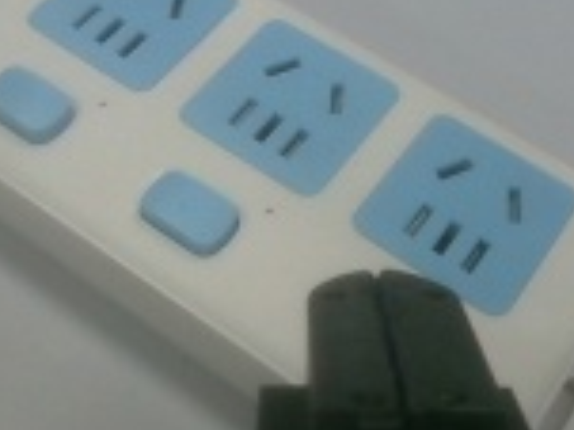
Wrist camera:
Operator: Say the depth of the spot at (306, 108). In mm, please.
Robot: Around 171 mm.
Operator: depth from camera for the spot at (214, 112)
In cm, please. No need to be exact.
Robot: Around 17 cm.
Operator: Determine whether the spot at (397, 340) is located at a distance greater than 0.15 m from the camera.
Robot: No.
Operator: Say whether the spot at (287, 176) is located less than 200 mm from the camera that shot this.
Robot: Yes.
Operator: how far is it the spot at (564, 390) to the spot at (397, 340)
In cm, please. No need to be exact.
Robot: Around 9 cm.
